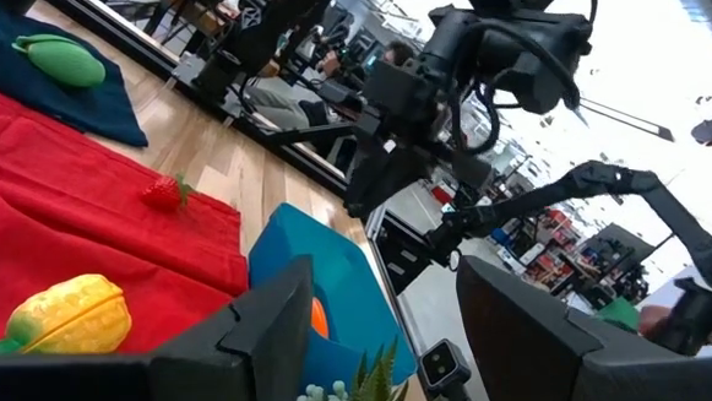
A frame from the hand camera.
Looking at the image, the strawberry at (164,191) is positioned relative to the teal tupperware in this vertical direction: up.
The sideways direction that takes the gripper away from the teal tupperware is right.
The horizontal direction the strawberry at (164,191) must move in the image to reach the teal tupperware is right.
